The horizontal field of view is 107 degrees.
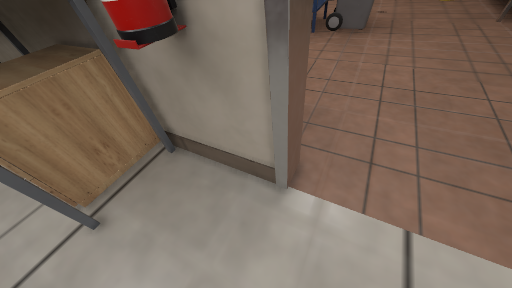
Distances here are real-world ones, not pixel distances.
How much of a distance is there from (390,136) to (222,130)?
961mm

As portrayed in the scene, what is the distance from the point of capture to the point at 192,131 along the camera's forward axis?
3.368 feet

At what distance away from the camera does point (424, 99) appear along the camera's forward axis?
4.261ft

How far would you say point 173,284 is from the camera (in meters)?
0.720

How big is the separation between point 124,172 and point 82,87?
1.668ft

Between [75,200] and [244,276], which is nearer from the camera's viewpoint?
[244,276]

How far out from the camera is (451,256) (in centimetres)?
68.5

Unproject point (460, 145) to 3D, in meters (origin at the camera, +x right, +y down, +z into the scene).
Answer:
(1.082, 0.008, 1.008)

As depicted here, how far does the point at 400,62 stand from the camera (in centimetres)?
168.1

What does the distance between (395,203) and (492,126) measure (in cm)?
83.8

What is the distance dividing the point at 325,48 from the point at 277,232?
6.575 ft

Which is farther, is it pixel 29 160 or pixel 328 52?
pixel 328 52

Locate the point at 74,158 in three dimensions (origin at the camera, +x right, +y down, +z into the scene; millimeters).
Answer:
(-860, 69, 903)

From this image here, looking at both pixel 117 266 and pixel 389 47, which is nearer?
pixel 117 266

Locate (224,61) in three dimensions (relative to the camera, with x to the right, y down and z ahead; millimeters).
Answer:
(-100, -263, 608)

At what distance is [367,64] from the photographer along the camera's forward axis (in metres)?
1.721

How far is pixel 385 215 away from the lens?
80.6 cm

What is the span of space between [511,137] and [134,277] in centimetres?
193.0

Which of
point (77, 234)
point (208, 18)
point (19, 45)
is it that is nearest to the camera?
point (208, 18)

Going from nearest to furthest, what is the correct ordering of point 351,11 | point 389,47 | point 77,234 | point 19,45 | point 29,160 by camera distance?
point 29,160 < point 77,234 < point 19,45 < point 389,47 < point 351,11

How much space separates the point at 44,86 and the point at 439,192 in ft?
5.625

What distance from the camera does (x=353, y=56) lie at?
186.2 centimetres

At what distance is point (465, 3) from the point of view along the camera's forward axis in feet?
8.479
